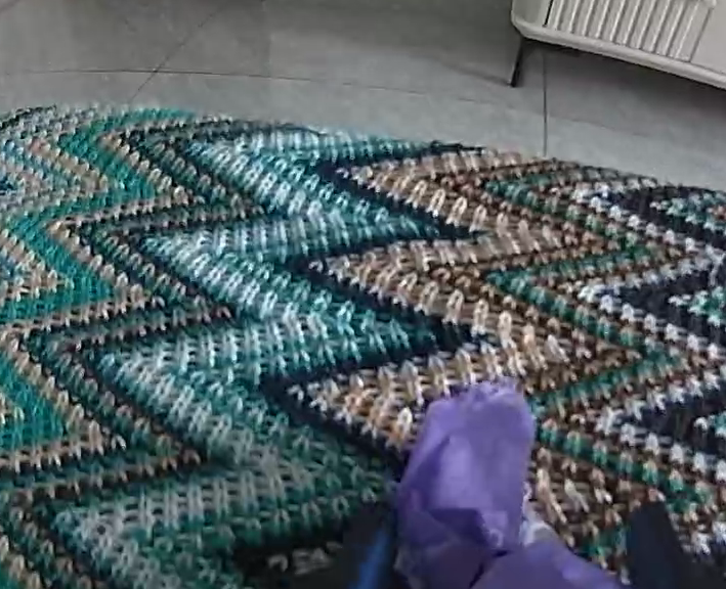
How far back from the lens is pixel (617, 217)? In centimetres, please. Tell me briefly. The depth of pixel (617, 217) is 18.4 centimeters.
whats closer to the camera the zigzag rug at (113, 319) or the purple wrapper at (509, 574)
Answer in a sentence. The zigzag rug at (113, 319) and the purple wrapper at (509, 574) differ in depth, and the closer of them is the purple wrapper.
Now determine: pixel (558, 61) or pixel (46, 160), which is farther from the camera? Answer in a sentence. Between pixel (558, 61) and pixel (46, 160), the greater distance from the camera belongs to pixel (558, 61).
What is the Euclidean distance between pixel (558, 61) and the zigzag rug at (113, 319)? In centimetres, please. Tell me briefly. Straight-line distance, pixel (558, 61) to the zigzag rug at (113, 319): 127.6 centimeters.
